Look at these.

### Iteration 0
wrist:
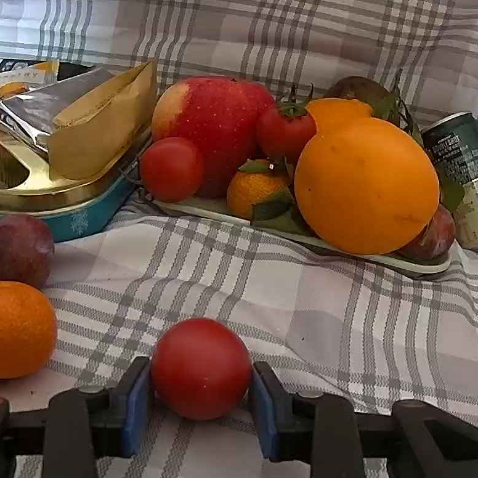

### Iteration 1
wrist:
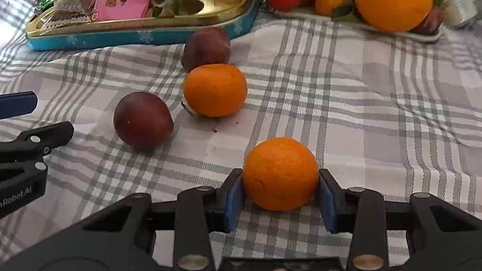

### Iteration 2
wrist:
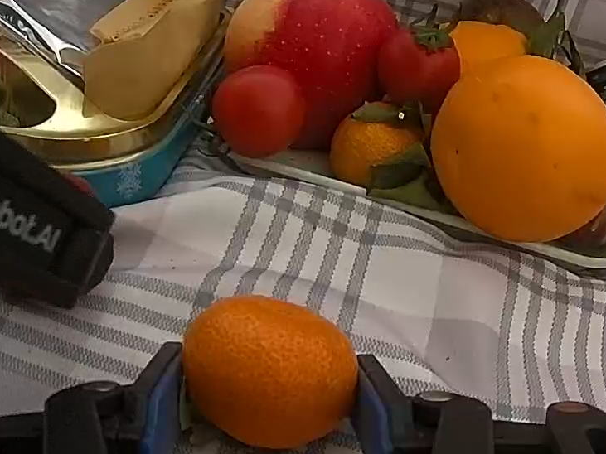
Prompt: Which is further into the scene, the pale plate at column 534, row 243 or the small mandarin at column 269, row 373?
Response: pale plate

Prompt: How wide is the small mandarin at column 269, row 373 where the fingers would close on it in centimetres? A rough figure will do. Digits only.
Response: 4

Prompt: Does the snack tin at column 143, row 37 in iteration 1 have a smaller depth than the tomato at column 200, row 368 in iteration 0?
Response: No.

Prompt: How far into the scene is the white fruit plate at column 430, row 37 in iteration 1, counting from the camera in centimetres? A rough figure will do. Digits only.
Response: 26

